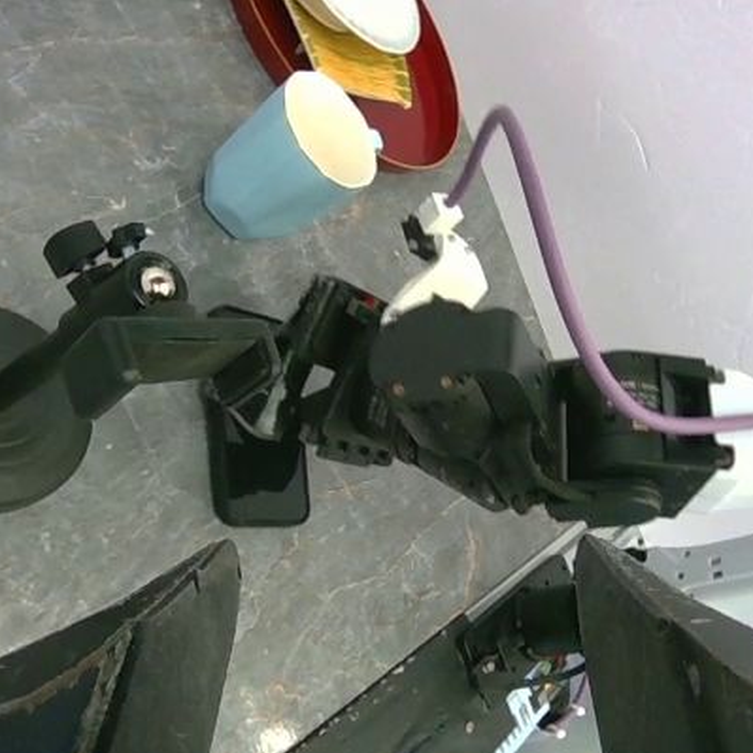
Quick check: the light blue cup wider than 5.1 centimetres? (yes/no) yes
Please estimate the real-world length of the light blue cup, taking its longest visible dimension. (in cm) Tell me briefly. The physical length of the light blue cup comes to roughly 12.5 centimetres.
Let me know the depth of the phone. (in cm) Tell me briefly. The estimated depth of the phone from the camera is 49.4 centimetres.
